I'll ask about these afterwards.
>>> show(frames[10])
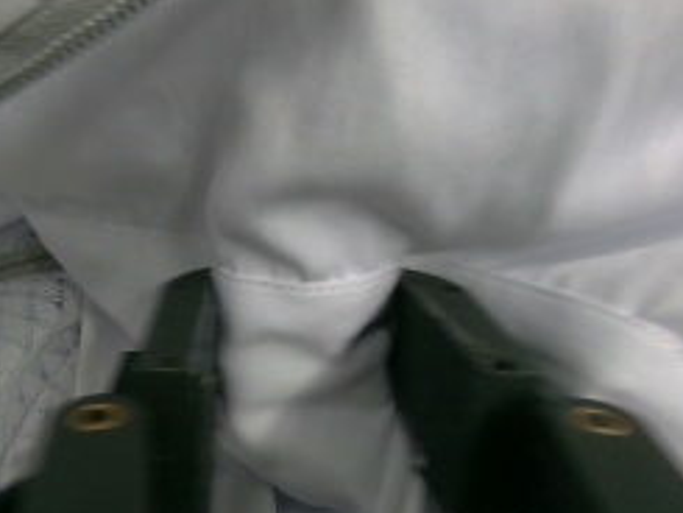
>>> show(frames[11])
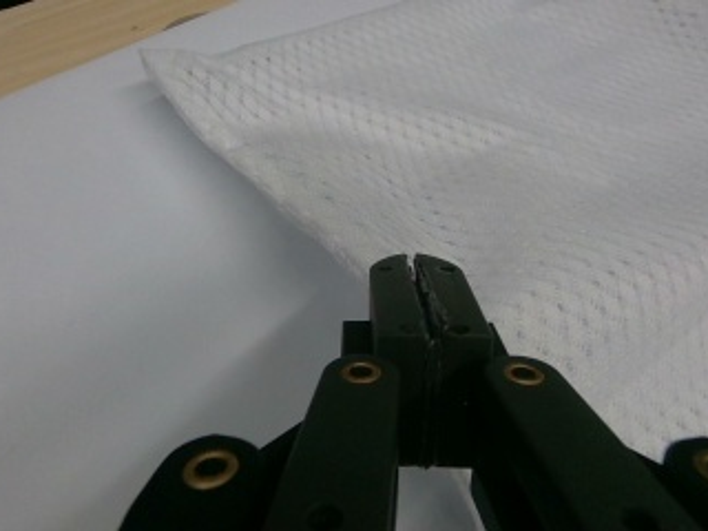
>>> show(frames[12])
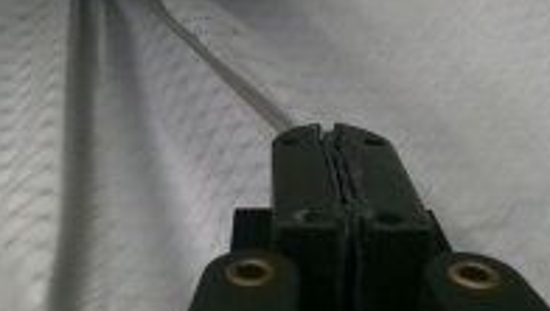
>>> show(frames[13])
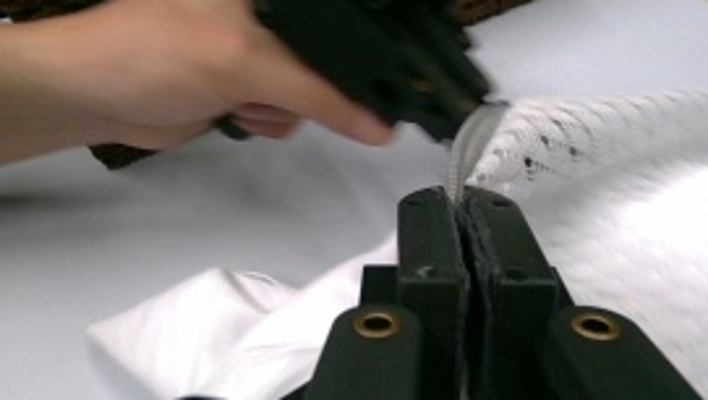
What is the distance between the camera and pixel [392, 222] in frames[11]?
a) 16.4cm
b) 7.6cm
a) 16.4cm
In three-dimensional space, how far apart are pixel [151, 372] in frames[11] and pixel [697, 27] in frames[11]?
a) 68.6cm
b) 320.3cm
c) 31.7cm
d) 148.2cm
c) 31.7cm
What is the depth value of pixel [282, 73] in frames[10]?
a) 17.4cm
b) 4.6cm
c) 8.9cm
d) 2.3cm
c) 8.9cm
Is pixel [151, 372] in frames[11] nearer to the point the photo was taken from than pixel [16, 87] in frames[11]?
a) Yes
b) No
a) Yes
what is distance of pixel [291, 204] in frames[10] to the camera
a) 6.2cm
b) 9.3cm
b) 9.3cm
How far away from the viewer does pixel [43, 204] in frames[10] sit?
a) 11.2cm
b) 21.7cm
a) 11.2cm
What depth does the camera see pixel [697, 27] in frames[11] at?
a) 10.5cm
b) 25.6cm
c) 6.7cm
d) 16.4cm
b) 25.6cm
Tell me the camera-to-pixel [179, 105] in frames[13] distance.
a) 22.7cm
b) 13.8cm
a) 22.7cm
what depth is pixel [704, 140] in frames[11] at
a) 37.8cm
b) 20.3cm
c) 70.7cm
b) 20.3cm
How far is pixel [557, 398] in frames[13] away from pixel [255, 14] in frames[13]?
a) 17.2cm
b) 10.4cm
a) 17.2cm
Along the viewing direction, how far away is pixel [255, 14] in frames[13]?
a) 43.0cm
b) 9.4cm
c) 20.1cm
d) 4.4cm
c) 20.1cm
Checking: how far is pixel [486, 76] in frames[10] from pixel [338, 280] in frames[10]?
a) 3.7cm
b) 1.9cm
a) 3.7cm
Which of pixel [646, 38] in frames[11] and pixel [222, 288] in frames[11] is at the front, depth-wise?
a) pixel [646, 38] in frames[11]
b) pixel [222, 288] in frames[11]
b) pixel [222, 288] in frames[11]
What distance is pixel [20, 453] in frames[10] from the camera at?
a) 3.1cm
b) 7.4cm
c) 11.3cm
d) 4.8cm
c) 11.3cm
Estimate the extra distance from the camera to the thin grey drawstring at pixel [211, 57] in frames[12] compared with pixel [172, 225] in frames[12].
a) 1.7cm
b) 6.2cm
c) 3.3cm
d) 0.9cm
c) 3.3cm
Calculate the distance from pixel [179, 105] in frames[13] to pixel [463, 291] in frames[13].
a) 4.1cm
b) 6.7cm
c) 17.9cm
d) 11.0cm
c) 17.9cm
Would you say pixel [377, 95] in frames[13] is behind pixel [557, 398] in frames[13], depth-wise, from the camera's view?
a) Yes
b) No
a) Yes
